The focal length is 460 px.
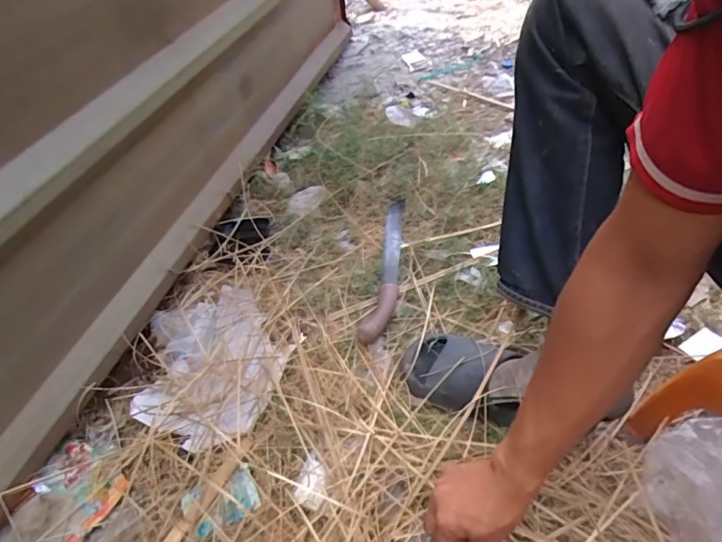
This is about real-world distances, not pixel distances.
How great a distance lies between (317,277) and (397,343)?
0.210m

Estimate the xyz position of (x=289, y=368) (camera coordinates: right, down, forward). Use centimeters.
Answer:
(-11.3, 15.3, 72.2)

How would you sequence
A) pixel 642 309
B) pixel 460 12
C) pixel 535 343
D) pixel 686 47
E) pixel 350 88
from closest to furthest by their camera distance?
pixel 686 47 → pixel 642 309 → pixel 535 343 → pixel 350 88 → pixel 460 12

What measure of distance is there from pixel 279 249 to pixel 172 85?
35.3cm

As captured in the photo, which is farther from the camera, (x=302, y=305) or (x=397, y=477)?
(x=302, y=305)

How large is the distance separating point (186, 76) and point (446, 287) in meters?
0.600

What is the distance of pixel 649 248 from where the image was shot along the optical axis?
1.080 ft

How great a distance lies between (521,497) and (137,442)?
530mm

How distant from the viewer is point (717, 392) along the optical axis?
50.1cm

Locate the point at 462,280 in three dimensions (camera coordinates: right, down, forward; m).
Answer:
(0.181, 0.016, 0.814)

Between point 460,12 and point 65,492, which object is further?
point 460,12

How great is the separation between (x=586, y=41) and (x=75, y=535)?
0.836 metres

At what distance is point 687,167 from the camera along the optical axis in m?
0.276

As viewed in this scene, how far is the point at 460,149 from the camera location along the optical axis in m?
1.113

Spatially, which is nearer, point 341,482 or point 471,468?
point 471,468

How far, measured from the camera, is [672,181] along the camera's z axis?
0.942 feet

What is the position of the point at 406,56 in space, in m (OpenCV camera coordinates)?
(0.151, -0.721, 1.534)

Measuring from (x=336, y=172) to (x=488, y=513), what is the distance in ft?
2.520

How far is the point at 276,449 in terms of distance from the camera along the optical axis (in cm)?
64.7

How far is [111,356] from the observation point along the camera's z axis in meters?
0.692

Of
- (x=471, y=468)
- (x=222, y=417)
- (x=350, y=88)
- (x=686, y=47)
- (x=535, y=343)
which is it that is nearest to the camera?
(x=686, y=47)

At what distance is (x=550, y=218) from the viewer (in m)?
0.559

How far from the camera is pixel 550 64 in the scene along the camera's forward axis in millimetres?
496
